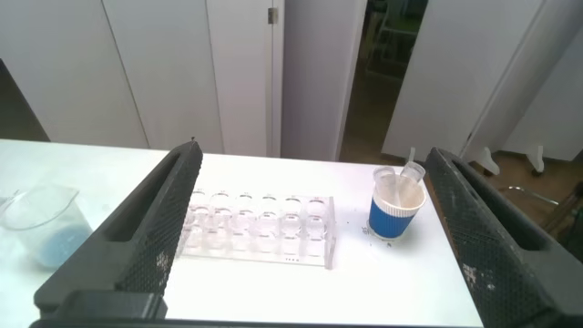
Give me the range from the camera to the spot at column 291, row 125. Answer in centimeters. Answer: Approx. 139.3 cm
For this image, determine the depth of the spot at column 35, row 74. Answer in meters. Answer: Approx. 1.169 m
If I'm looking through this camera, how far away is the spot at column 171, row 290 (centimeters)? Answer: Approx. 40.6 cm
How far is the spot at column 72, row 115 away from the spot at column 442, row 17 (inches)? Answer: Approx. 64.5 in
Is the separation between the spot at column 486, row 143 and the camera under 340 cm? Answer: Yes
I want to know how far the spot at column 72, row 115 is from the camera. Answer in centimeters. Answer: Approx. 131.5 cm
